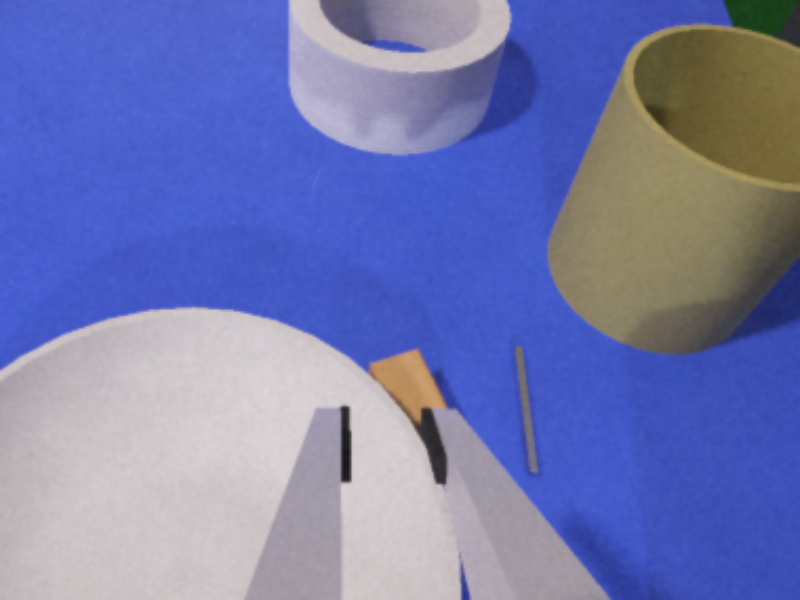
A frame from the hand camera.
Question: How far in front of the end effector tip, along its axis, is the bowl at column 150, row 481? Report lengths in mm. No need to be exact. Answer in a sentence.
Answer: The forward offset of the bowl from the gripper's fingertips along the gripper's axis is 87 mm.

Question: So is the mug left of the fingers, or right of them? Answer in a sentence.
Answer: To bring the tool in line with the mug, nudge it right.

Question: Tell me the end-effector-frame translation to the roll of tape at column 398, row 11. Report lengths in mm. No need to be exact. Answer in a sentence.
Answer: I can touch the roll of tape with my fingertips by moving 23 mm to the right, 116 mm up and 264 mm forward.

